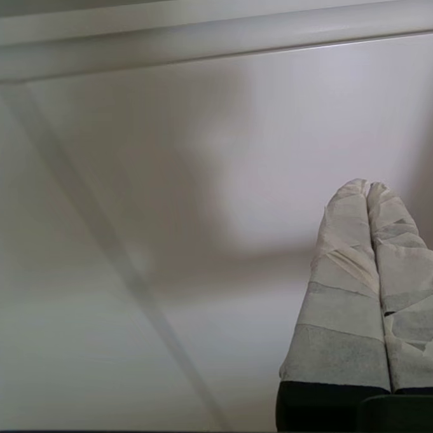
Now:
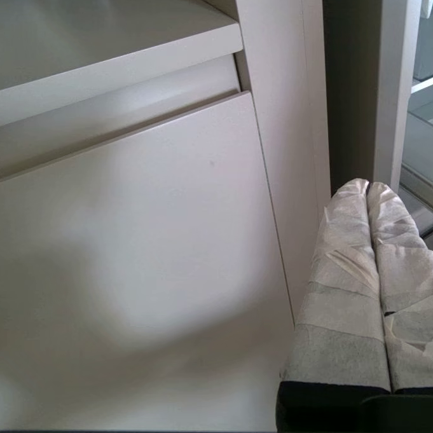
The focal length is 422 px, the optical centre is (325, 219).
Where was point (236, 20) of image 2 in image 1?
out of view
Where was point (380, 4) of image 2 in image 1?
out of view
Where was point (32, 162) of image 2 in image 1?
[402, 35]
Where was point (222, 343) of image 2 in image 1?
[423, 235]
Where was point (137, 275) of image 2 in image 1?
[408, 146]
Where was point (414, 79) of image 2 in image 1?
out of view
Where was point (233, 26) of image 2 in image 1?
out of view
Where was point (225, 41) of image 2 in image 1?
out of view
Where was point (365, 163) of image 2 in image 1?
out of view
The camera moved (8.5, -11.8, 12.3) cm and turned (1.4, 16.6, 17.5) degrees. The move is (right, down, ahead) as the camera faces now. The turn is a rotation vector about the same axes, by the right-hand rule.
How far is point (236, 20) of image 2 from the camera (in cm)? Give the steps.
In image 1: out of view, so can't triangulate
Estimated depth ≈ 27.1 cm
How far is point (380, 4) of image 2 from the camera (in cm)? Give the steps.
In image 1: out of view, so can't triangulate
Estimated depth ≈ 30.7 cm
